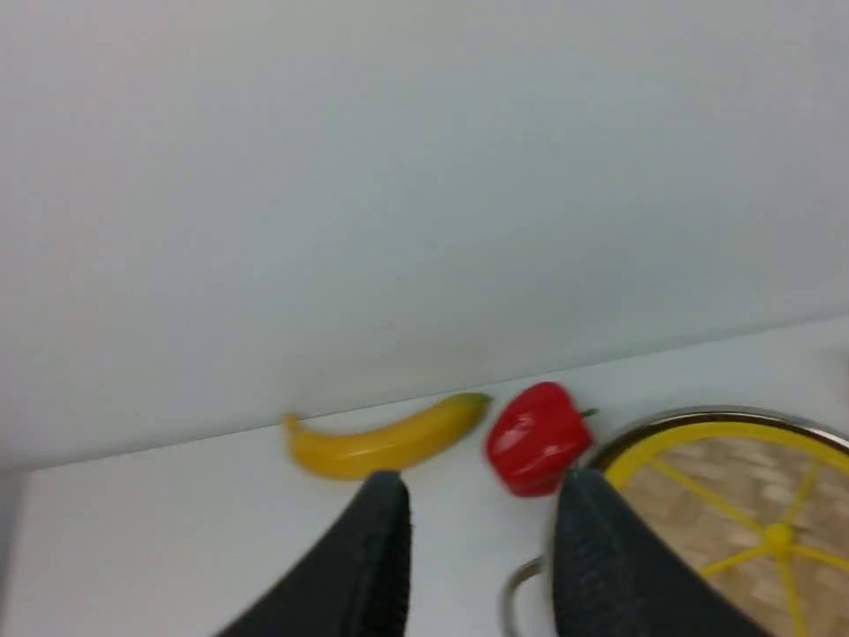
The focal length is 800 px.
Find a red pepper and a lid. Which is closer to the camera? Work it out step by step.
Red pepper: pixel (539, 441), depth ≈ 61.5 cm
Lid: pixel (806, 538), depth ≈ 48.6 cm
Comparison: 48.6 < 61.5
Closer: lid
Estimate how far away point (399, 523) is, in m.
0.099
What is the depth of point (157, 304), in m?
0.615
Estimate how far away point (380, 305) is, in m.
0.655
